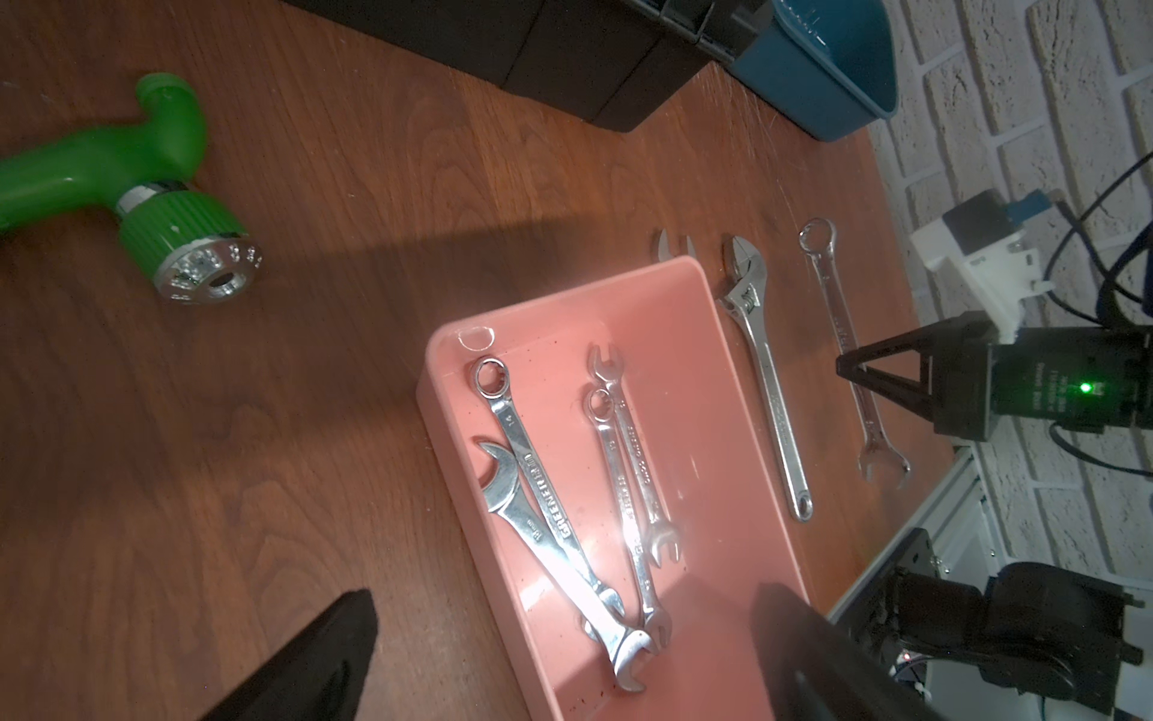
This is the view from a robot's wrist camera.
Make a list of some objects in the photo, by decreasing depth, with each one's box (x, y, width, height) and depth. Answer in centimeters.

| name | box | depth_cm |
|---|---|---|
| silver open-end wrench | [799, 218, 112, 270] | 45.7 |
| blue plastic bin | [727, 0, 171, 141] | 37.4 |
| silver open-end wrench | [718, 237, 96, 285] | 36.6 |
| silver open-end wrench | [589, 345, 92, 223] | 28.2 |
| silver open-end wrench | [586, 388, 86, 265] | 27.1 |
| pink plastic tray | [417, 258, 388, 463] | 25.5 |
| black plastic box | [286, 0, 478, 132] | 24.7 |
| silver open-end wrench | [473, 356, 151, 261] | 23.6 |
| silver open-end wrench | [479, 442, 174, 250] | 22.8 |
| green spray nozzle | [0, 73, 261, 230] | 14.7 |

